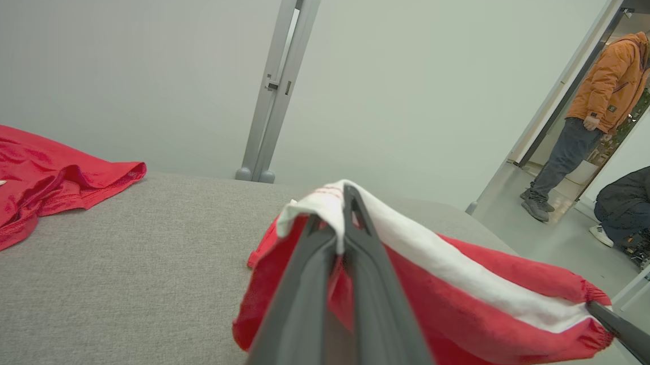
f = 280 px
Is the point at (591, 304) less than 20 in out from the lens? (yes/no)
Yes
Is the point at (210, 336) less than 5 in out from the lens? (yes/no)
No
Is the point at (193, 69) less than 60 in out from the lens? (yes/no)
Yes
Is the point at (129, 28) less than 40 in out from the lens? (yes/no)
Yes
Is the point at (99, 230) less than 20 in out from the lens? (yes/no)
Yes
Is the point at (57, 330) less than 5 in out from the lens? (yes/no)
No
